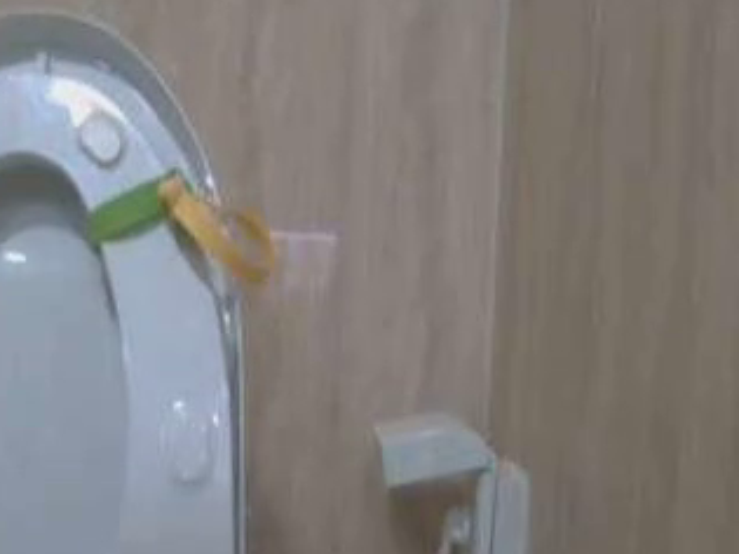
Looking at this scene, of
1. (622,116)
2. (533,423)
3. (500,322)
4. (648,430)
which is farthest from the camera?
(500,322)

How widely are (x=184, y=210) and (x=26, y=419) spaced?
0.635 feet

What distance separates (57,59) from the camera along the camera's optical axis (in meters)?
0.667

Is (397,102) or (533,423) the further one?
(397,102)

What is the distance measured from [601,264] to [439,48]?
1.195ft

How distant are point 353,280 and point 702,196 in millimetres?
475

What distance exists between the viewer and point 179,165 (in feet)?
2.030

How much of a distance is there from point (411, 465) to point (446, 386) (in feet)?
0.547

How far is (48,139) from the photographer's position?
0.622 metres

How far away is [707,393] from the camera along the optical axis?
19.72 inches

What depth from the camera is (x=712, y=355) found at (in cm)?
49.9

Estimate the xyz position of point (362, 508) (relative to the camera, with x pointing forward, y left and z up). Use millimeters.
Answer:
(919, 11, -212)

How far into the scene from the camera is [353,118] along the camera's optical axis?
93.9cm

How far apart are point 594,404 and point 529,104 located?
1.008 feet

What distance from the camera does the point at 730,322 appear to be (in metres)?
0.484

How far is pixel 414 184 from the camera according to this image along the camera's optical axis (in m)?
0.946

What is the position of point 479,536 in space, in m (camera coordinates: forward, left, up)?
(0.792, -0.113, -0.203)

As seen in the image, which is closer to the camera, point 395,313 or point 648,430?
point 648,430

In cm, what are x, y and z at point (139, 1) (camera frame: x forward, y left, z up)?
(90.9, 27.8, 24.7)

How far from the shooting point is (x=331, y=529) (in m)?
0.912

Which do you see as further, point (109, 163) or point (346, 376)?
point (346, 376)

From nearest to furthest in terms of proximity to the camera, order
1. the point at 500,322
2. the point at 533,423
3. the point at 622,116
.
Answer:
1. the point at 622,116
2. the point at 533,423
3. the point at 500,322

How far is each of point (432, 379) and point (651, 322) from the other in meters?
0.394
